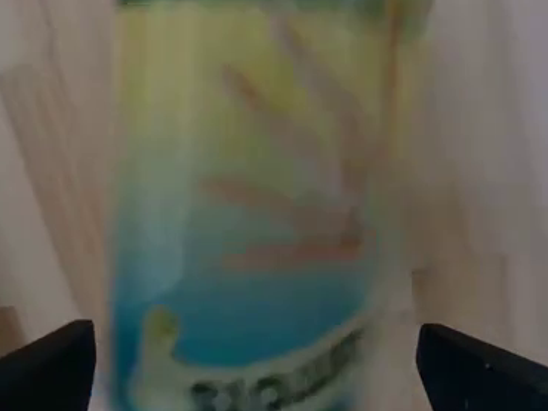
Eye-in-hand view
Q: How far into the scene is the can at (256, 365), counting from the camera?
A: It's 3.6 inches away.
